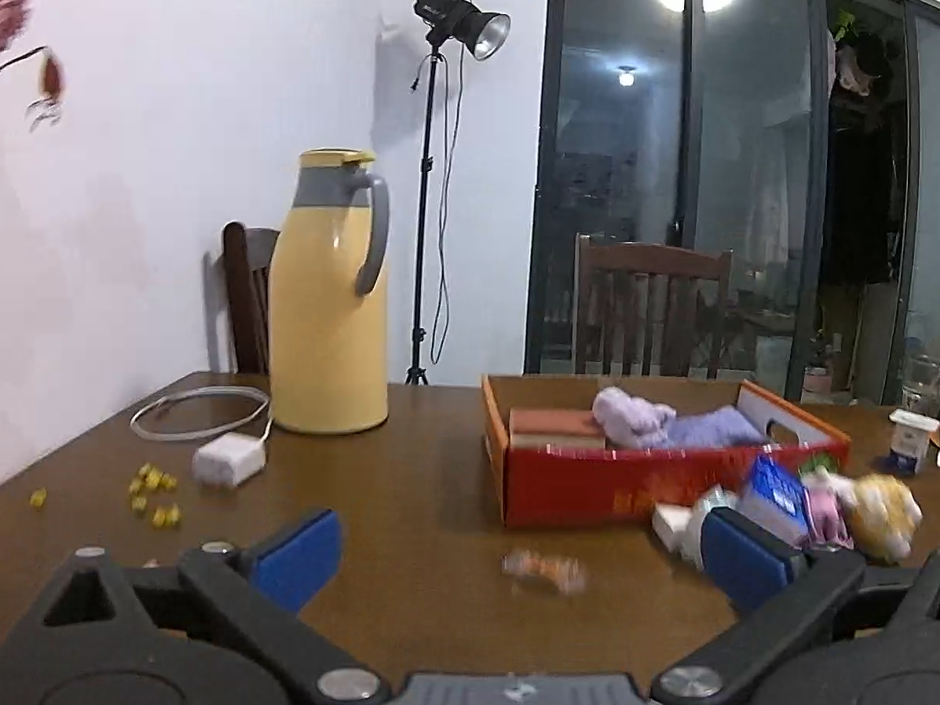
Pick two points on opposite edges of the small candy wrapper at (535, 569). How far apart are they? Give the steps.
True size ≈ 6.1 cm
Edge pixels: (502, 563), (587, 580)
Size in pixels = sqrt((587 - 502)^2 + (580 - 563)^2) = 87 px
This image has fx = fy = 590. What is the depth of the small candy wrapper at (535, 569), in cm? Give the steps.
Depth = focal length * true size / size in pixels = 590 * 6.1 / 87 = 41.4 cm
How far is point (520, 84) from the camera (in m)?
1.978
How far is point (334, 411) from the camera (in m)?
0.627
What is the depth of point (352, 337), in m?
0.619
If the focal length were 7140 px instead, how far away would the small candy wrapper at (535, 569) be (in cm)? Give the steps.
Depth = focal length * true size / size in pixels = 7140 * 6.1 / 87 = 500.6 cm
